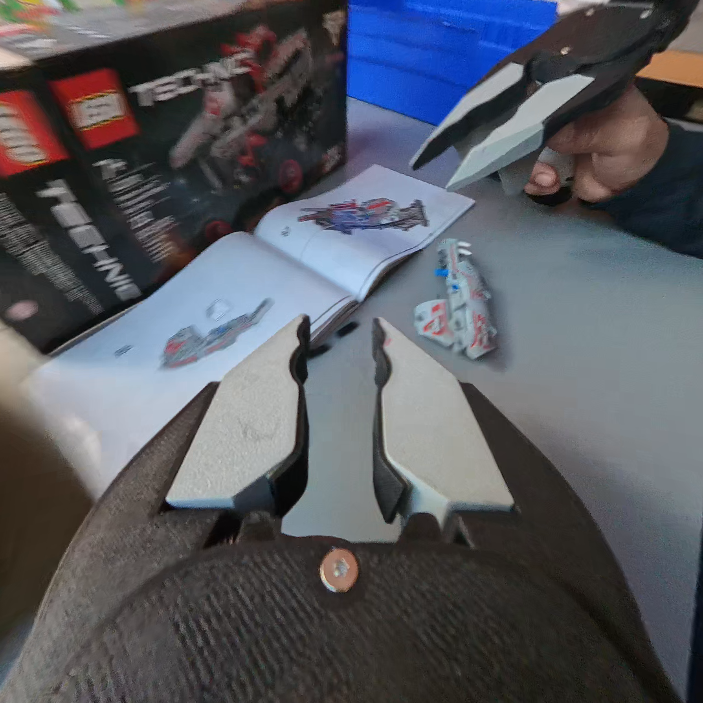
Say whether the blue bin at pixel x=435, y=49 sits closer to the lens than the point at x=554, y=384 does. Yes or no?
no

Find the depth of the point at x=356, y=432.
~19.0 cm

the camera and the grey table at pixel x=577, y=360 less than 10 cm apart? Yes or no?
no

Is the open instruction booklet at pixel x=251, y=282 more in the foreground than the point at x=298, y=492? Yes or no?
no

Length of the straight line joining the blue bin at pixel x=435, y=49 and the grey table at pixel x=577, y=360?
~40.4 cm

